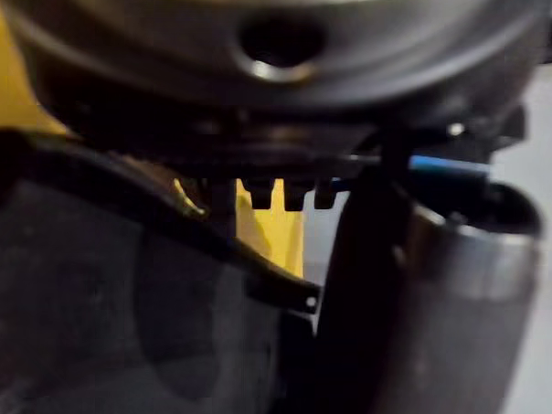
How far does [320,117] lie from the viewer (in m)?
0.05

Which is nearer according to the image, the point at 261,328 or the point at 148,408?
the point at 148,408

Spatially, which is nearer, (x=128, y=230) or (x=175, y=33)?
(x=175, y=33)

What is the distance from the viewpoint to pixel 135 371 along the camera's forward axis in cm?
6.2

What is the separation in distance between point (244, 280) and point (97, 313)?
50 mm

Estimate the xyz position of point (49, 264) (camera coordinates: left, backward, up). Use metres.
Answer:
(0.042, -0.051, -0.011)

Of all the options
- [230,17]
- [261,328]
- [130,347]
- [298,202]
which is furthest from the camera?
[298,202]

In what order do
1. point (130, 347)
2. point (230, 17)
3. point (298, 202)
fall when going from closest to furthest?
point (230, 17), point (130, 347), point (298, 202)

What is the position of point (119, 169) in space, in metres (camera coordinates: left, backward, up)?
(0.036, -0.064, 0.008)

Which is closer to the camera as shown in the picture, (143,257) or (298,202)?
(143,257)

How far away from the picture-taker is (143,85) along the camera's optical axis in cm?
4.6

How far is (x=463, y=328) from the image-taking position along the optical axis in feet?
0.14

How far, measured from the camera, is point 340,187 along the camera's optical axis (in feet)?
0.37

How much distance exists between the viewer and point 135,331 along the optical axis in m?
0.06

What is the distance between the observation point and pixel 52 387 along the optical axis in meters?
0.05

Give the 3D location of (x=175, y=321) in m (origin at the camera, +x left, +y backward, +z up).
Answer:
(0.027, -0.074, -0.031)

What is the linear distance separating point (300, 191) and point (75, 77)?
0.09 m

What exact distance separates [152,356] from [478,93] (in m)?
0.09

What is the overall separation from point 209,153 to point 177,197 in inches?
0.93

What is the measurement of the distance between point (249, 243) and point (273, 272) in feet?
0.33

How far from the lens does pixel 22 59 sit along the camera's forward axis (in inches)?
1.97

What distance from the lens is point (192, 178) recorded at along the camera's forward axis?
0.09m

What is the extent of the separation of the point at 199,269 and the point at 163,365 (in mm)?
27
